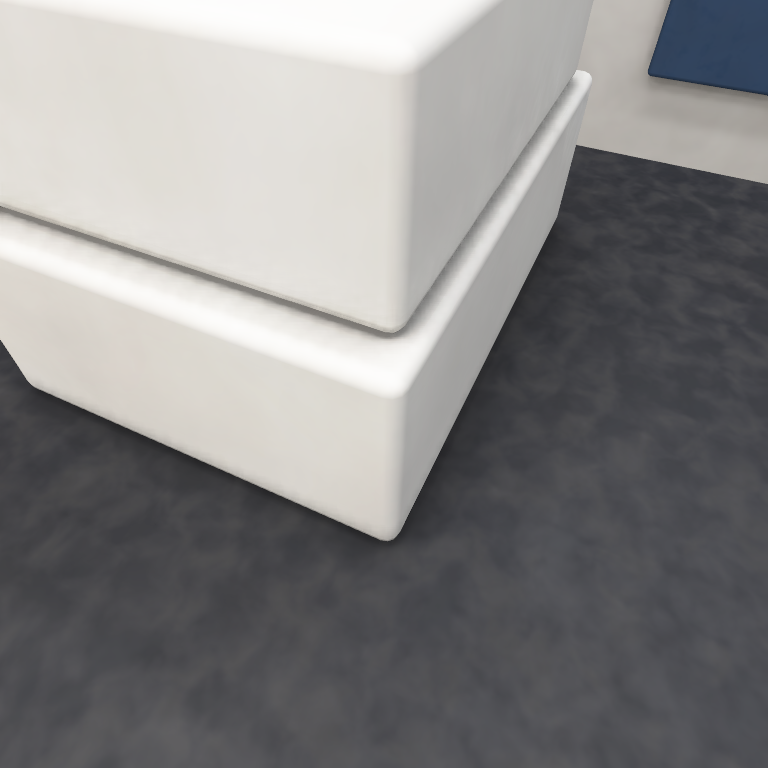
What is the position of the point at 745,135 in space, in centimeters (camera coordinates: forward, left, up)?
(250.2, -158.1, 108.7)

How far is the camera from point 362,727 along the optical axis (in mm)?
467

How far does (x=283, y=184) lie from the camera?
368 mm

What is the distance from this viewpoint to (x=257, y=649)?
507mm

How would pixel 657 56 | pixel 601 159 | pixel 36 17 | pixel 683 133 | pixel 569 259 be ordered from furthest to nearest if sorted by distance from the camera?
pixel 683 133 > pixel 657 56 > pixel 601 159 > pixel 569 259 > pixel 36 17

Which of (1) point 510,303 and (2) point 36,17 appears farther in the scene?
(1) point 510,303

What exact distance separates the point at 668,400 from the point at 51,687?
0.71 m

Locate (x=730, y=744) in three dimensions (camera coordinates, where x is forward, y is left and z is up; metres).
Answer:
(0.462, -0.280, -0.291)

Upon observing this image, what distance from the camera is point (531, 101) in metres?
0.57

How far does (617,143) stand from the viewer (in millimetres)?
2748

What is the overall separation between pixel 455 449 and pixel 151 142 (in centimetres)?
43.1

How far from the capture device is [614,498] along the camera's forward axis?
0.61 meters

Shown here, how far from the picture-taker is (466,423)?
0.68 metres

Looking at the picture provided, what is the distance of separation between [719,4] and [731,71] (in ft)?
0.84

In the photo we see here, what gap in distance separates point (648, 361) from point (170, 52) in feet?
2.15

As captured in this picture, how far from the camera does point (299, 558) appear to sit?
565mm

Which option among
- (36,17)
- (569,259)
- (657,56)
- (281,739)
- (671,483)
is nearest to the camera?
(36,17)

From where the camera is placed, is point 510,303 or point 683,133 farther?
point 683,133

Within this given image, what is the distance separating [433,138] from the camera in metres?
0.35

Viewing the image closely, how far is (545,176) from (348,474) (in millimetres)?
441

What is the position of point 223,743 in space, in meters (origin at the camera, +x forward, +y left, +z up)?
(0.458, 0.129, -0.288)

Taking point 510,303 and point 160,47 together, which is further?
point 510,303

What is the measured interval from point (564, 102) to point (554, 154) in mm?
90
